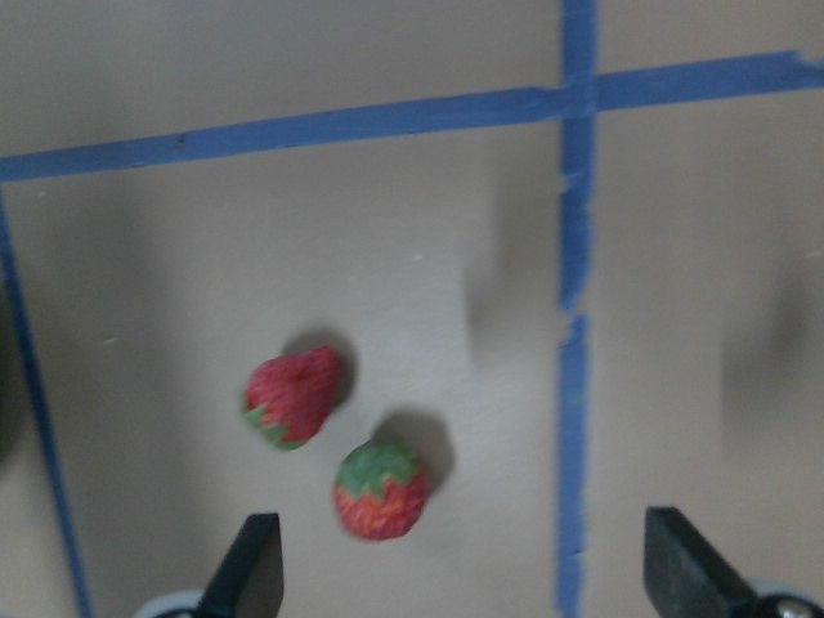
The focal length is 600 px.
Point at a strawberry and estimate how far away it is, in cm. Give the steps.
Pixel: (381, 488)
Edge pixels: (380, 442), (380, 540)
Span in pixels = 540 - 442 = 98 px
Actual span ≈ 3.3 cm
Distance from the camera = focal length × actual span / span in pixels = 600 × 3.3 / 98 = 20.2 cm
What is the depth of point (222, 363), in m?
0.232
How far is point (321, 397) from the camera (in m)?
0.205
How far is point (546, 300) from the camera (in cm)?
18.6
